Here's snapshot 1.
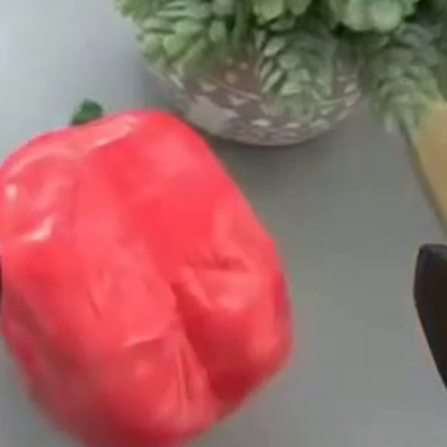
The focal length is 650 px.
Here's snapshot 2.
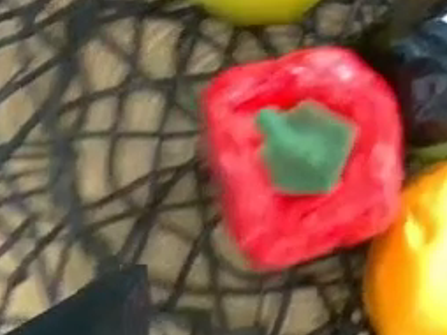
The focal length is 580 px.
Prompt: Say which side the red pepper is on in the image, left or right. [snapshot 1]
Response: left

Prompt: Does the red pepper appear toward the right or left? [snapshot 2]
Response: right

